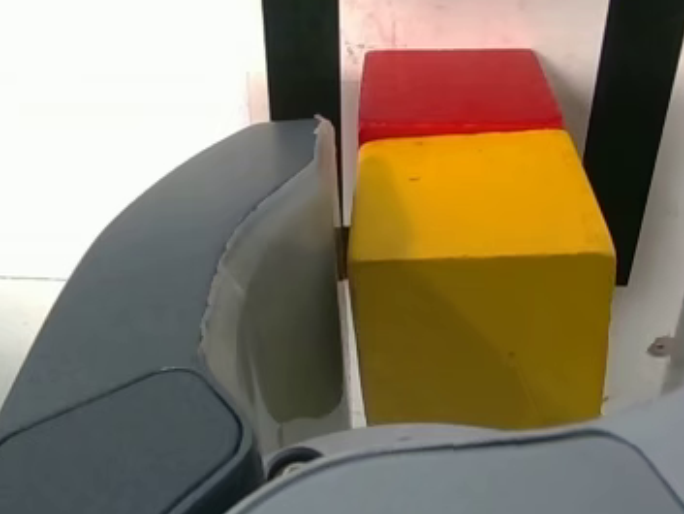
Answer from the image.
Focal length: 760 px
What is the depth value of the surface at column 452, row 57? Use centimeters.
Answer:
17.3 cm
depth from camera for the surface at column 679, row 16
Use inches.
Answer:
6.7 in
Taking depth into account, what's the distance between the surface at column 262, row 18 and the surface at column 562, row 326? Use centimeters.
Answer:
10.1 cm
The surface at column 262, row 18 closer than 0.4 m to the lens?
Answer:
yes
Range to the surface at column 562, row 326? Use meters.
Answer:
0.123 m
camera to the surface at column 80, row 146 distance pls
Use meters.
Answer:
0.199 m
